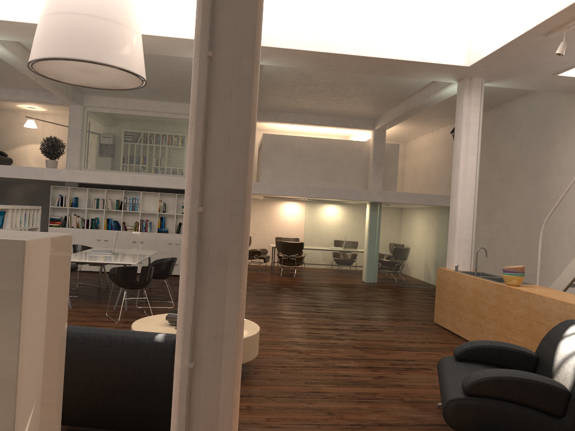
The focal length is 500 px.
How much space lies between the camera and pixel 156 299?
11.1 m

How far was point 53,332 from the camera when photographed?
7.10 feet

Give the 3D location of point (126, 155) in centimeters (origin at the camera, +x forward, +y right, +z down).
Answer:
(1549, -502, -186)

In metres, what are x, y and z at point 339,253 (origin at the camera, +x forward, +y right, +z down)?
(15.61, 1.63, 1.21)

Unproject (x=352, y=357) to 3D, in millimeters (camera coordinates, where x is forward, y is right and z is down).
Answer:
(7404, 973, 2117)

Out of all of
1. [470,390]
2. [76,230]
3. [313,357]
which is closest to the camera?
[470,390]

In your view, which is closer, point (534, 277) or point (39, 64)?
point (39, 64)

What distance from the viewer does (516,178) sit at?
1233 centimetres

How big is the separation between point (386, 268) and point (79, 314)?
31.6 feet

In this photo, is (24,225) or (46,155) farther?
(46,155)

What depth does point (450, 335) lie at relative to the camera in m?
9.26

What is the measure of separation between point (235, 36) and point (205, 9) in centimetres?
24

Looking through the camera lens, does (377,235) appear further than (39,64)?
Yes

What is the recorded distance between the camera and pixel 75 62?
18.6 feet

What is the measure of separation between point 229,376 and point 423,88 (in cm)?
1054

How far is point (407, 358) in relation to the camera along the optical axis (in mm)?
7550

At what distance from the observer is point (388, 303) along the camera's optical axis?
1250cm

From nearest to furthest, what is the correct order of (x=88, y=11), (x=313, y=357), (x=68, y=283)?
(x=68, y=283)
(x=88, y=11)
(x=313, y=357)

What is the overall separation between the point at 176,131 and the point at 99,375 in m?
12.8

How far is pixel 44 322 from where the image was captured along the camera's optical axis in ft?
6.72

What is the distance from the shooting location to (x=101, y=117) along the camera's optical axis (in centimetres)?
1540

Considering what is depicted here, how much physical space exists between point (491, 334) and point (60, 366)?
7.36 metres

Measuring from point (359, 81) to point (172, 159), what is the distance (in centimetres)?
672
